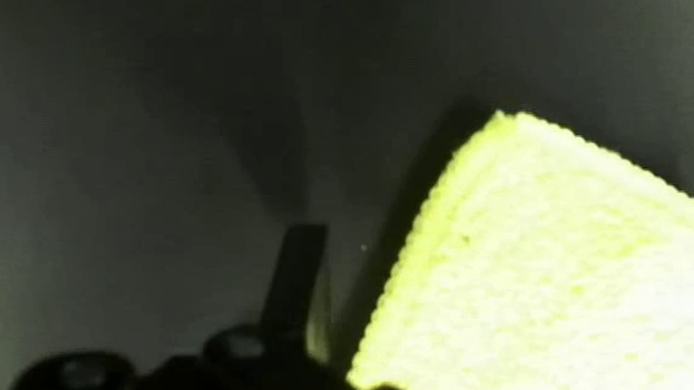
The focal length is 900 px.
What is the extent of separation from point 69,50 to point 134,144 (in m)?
0.021

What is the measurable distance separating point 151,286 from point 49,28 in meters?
0.054

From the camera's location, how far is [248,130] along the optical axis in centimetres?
17.2

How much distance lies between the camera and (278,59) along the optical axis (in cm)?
16.8

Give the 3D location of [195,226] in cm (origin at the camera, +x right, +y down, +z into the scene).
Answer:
(-2.9, 0.6, 17.9)

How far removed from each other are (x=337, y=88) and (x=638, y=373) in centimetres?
8.8

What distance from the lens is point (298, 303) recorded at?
130mm

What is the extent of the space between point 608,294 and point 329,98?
7.0 centimetres

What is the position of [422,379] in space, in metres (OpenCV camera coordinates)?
(0.016, 0.038, 0.187)

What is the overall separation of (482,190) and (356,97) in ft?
0.101

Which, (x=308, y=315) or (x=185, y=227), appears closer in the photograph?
(x=308, y=315)

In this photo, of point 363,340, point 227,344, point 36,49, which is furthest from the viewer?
point 363,340

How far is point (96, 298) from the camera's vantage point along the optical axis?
18.3 cm

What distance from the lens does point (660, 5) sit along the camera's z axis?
0.550 ft

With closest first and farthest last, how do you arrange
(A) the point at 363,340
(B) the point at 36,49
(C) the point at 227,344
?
1. (C) the point at 227,344
2. (B) the point at 36,49
3. (A) the point at 363,340

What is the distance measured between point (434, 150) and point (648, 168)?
4.4cm

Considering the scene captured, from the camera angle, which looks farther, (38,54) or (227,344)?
(38,54)

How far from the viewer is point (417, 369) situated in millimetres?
187

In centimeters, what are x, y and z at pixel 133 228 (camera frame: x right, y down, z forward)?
(-4.1, 0.6, 17.8)

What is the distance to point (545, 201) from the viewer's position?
0.176 meters

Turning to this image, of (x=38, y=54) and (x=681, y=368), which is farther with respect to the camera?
(x=681, y=368)

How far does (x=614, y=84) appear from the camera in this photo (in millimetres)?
173

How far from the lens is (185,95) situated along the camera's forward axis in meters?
0.169
